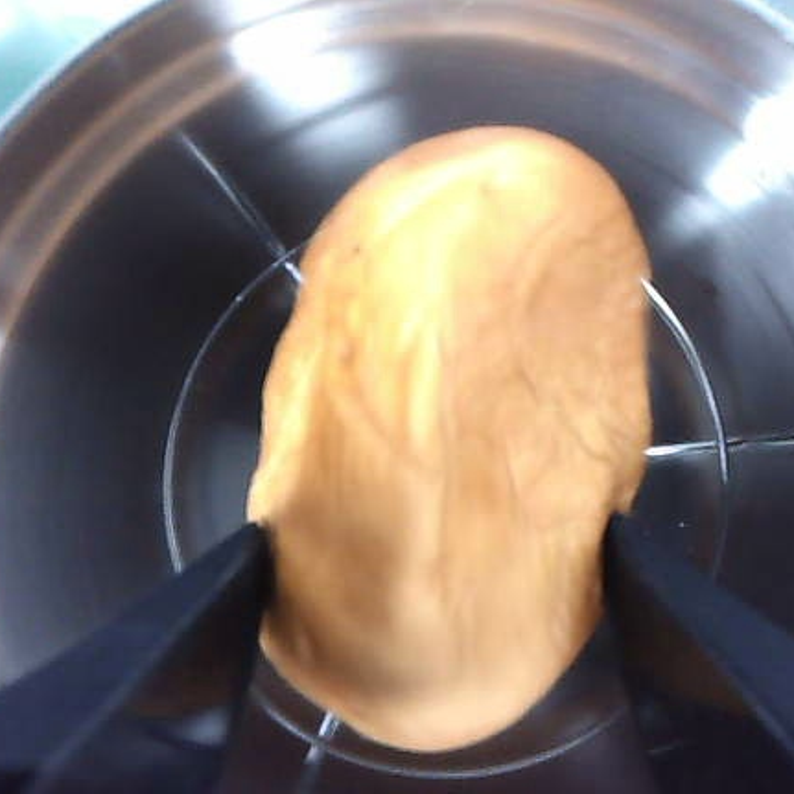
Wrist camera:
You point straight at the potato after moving 0.2 centimetres right and 2.5 centimetres up.
